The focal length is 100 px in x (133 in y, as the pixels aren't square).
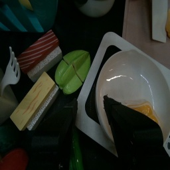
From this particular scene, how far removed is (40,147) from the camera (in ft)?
0.229

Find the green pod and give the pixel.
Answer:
(71, 68)

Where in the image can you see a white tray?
(99, 56)

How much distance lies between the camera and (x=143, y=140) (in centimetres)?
7.0

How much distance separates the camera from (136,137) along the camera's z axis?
0.070 metres

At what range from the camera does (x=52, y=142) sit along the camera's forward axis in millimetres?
70

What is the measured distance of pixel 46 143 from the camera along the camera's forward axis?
70 mm

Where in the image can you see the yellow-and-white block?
(34, 101)

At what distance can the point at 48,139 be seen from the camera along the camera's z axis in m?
0.071
